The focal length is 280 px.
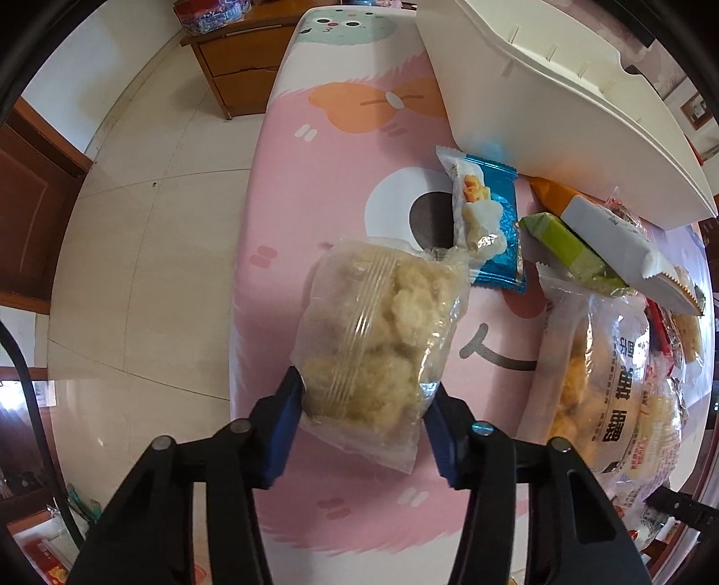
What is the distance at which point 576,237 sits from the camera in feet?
0.348

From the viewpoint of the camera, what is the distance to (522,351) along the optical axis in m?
0.135

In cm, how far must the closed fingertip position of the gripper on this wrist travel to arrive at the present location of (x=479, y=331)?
6.8

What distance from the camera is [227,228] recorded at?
81.9 centimetres

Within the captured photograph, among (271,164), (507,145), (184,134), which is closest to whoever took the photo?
(507,145)

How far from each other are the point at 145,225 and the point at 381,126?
3.601 ft

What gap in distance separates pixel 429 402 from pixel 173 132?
1450mm

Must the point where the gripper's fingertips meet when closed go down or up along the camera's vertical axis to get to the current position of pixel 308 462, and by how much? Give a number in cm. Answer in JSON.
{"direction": "down", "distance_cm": 4.7}

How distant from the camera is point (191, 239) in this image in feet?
2.665

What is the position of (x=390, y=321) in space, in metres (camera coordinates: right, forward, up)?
(0.012, 0.100, -0.006)

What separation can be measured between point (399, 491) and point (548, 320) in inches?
4.76

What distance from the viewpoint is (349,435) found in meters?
0.099

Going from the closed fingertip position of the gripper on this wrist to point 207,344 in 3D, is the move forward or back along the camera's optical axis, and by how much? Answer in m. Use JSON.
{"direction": "forward", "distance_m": 0.642}

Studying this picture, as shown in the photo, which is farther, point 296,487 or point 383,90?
point 383,90

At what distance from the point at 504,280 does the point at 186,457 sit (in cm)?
15.0

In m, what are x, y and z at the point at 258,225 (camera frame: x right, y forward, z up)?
(-0.055, 0.142, 0.044)

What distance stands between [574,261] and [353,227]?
0.117 m

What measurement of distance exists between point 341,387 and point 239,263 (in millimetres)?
90

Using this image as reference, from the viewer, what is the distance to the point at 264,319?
0.444 feet

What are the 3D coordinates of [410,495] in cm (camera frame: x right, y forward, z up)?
(2.9, 12.4, -10.4)

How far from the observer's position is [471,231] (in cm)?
11.9

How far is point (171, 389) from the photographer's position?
0.749 meters

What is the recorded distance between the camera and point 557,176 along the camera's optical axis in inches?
4.64

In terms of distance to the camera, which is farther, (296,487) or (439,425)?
(296,487)

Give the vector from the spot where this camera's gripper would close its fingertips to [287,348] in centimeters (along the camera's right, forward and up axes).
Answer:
(-3.5, 0.3, 1.3)

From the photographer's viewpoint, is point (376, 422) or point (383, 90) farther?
point (383, 90)

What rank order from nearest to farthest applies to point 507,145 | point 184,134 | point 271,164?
point 507,145 < point 271,164 < point 184,134
